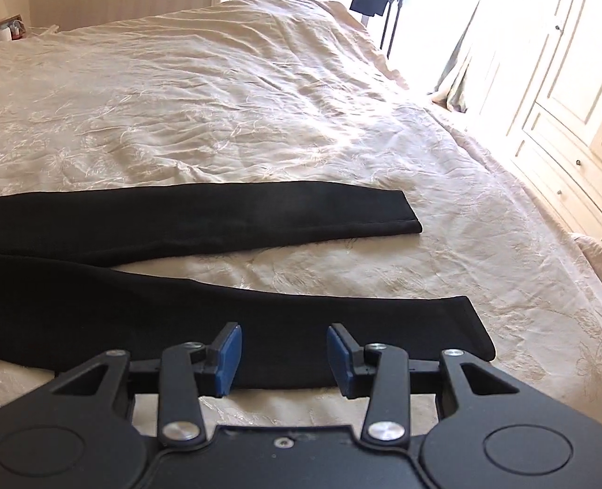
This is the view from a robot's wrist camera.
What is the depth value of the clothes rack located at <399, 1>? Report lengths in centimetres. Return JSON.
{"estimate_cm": 204.8}
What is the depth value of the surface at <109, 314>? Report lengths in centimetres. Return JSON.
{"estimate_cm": 32.2}
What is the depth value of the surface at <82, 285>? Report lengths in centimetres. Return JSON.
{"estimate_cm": 33.3}
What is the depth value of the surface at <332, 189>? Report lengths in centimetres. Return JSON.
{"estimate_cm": 52.2}
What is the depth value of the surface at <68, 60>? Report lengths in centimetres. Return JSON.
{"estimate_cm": 88.4}
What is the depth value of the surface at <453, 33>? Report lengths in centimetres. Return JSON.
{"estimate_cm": 241.7}
